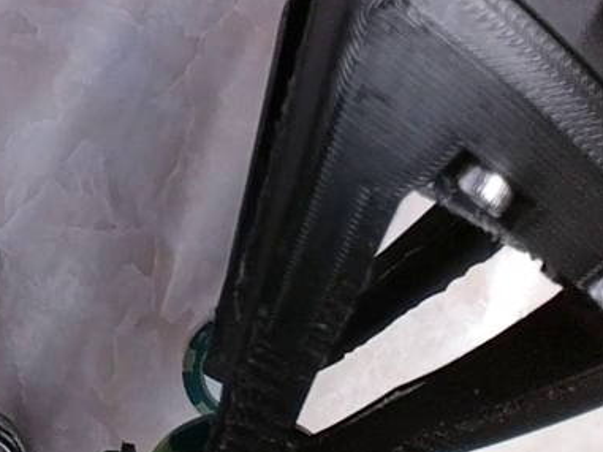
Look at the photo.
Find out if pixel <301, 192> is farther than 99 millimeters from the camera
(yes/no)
No.
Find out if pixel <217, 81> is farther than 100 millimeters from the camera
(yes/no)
Yes.
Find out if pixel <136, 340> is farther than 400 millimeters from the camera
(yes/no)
No.
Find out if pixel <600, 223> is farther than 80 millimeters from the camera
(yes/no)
No.
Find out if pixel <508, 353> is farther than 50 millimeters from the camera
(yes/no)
Yes.
